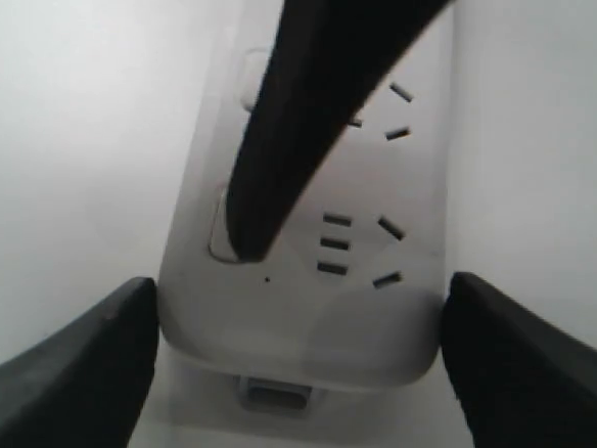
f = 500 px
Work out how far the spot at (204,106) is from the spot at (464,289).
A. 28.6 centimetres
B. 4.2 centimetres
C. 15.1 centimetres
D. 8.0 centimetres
D
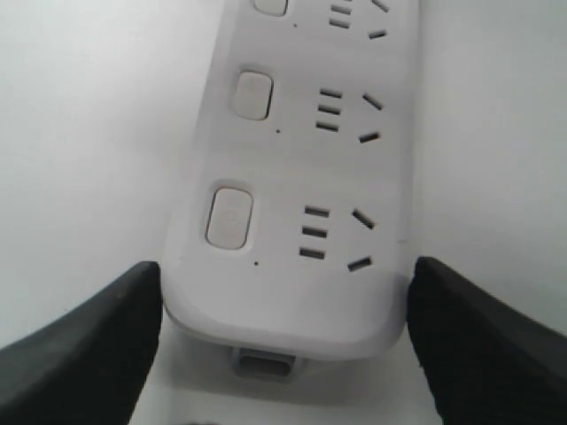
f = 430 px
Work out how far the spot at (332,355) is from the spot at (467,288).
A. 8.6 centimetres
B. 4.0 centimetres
B
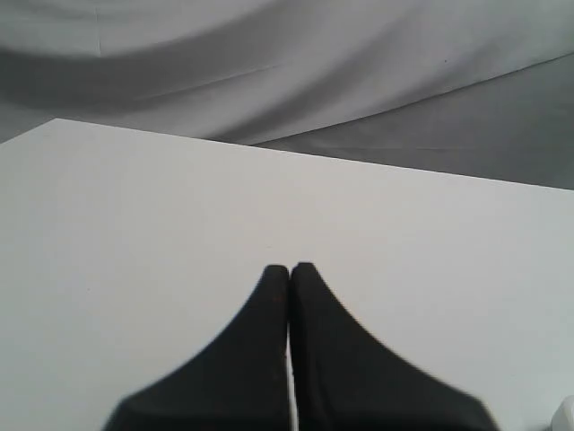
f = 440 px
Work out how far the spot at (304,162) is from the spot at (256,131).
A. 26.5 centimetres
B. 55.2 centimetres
B
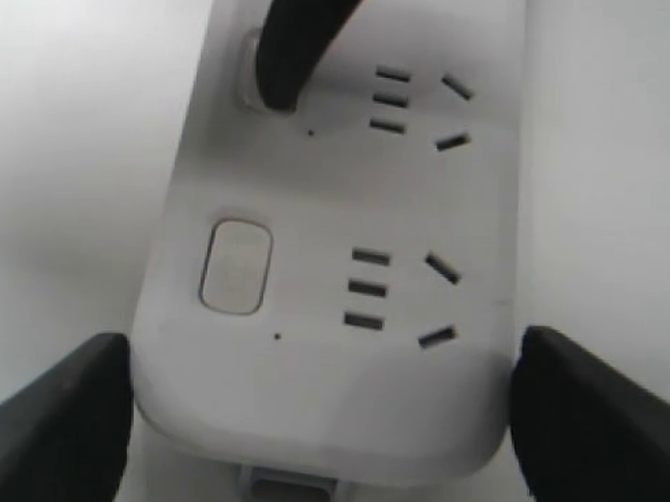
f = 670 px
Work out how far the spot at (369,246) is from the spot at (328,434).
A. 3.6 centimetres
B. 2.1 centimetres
A
